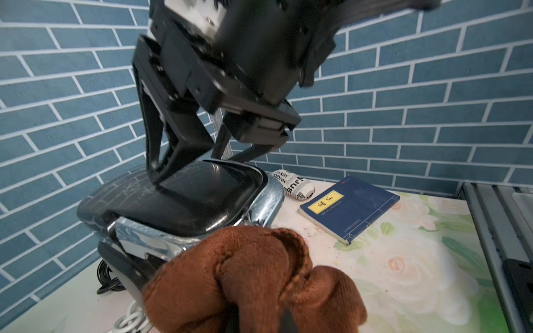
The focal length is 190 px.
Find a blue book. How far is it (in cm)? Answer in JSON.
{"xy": [349, 209], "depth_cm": 41.2}
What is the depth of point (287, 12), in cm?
7.5
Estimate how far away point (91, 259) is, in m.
0.466
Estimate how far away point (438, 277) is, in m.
0.275
